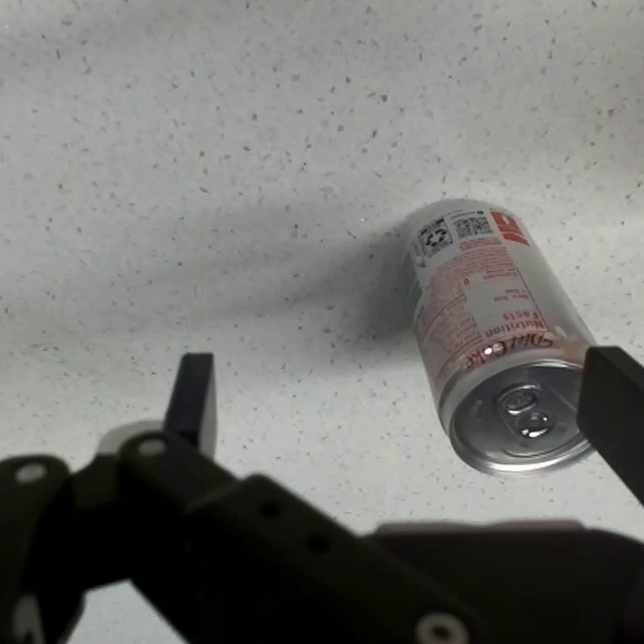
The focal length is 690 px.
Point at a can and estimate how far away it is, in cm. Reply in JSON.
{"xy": [504, 338], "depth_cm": 21.7}
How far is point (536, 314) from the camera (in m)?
0.222
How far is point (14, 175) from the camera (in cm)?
28.1
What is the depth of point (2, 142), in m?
0.273
